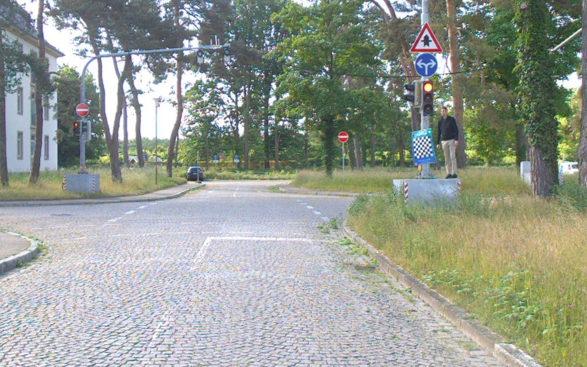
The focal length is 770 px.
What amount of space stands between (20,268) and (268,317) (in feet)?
20.8

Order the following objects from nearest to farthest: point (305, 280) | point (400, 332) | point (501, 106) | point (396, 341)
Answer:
point (396, 341) → point (400, 332) → point (305, 280) → point (501, 106)

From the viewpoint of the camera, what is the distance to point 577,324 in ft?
21.8

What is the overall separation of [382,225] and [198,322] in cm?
863

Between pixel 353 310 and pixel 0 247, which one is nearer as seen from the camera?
pixel 353 310

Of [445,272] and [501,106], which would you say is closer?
[445,272]

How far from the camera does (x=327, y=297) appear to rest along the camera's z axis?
30.6ft

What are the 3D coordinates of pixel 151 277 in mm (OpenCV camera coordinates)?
(-1933, 1220, 10501)

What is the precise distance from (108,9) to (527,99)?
26360 mm

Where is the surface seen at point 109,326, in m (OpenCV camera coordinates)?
(-1.76, 1.30, 7.36)

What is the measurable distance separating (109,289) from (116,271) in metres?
1.60

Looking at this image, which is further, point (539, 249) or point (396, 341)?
point (539, 249)

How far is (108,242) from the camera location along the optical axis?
52.8 ft

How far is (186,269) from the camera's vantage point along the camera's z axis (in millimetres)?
11358

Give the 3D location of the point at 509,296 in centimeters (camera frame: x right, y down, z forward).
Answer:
(213, 106, 775)

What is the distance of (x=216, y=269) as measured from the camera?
37.7 ft

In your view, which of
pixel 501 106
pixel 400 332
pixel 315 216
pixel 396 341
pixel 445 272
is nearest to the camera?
pixel 396 341

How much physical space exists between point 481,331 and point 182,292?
3.56 meters

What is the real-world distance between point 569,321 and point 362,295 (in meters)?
3.27

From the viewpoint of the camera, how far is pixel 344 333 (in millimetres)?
7345

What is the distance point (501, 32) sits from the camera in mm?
46589

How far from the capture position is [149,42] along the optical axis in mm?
40416

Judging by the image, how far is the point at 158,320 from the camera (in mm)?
7594
